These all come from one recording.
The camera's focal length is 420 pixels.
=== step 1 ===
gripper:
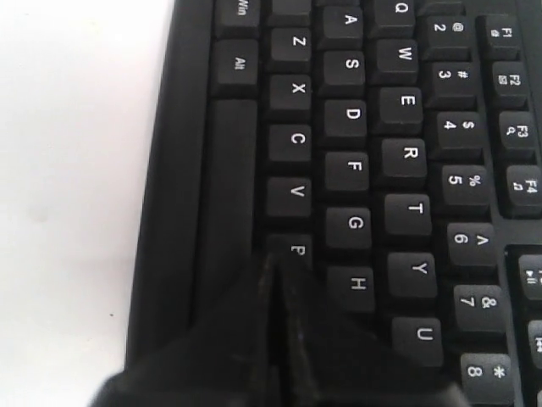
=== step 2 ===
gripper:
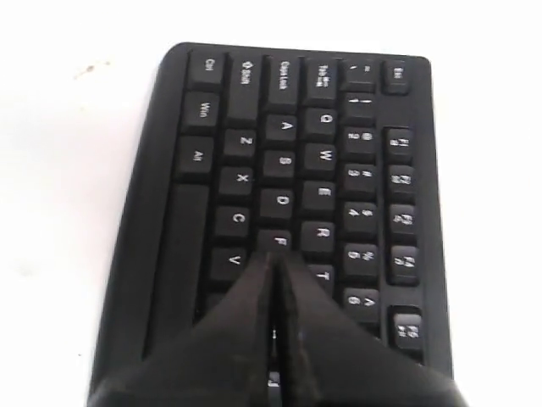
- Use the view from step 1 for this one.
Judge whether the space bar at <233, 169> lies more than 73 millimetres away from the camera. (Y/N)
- Y
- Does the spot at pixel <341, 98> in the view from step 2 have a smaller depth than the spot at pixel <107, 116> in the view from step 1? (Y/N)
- N
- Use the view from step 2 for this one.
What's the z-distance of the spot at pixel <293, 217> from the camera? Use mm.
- 188 millimetres
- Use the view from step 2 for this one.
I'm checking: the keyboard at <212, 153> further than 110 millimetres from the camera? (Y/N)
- Y
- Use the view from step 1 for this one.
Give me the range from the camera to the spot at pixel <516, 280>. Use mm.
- 129 millimetres
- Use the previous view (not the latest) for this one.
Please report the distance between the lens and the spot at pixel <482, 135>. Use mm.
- 142 millimetres
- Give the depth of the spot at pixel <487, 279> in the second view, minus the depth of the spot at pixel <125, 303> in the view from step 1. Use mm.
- 53 millimetres
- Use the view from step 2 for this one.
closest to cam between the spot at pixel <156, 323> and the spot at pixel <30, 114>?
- the spot at pixel <156, 323>
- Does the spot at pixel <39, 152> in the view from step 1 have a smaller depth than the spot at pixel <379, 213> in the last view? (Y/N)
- Y
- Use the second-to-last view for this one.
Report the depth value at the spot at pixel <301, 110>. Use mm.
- 145 millimetres
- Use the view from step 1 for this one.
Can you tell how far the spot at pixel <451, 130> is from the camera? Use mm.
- 142 millimetres
